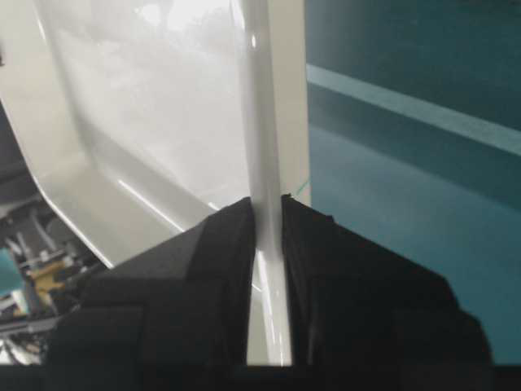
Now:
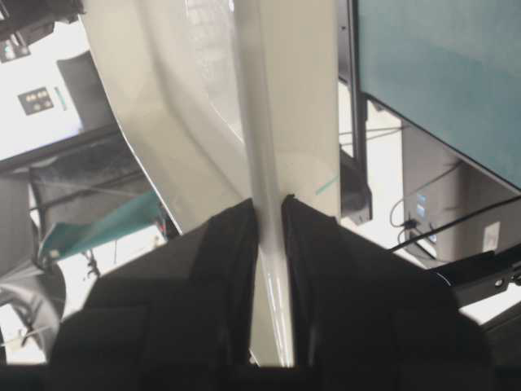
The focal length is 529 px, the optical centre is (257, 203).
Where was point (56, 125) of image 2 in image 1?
out of view
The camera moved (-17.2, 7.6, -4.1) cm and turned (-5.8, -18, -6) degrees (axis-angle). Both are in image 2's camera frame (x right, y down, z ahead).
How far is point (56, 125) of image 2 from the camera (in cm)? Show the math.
In image 1: out of view, so can't triangulate
Estimated depth ≈ 282.1 cm
